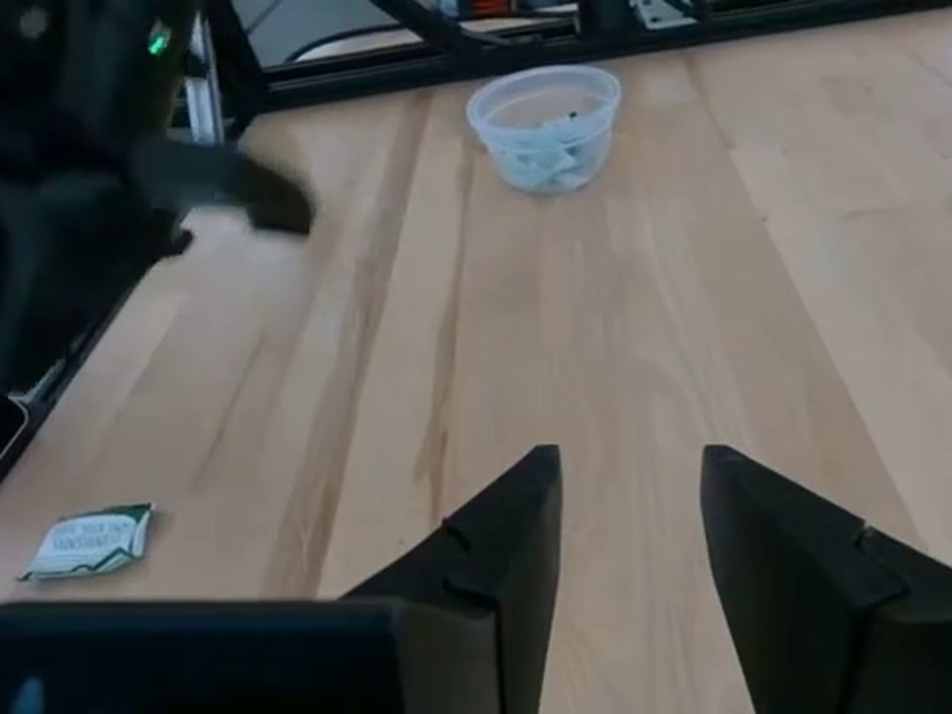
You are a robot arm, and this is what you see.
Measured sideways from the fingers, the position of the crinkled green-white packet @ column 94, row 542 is 8.5 inches to the left.
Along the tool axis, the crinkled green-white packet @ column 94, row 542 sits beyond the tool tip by 5.3 inches.
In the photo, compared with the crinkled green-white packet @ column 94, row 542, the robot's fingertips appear higher.
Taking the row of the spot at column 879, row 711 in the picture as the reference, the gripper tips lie above it.
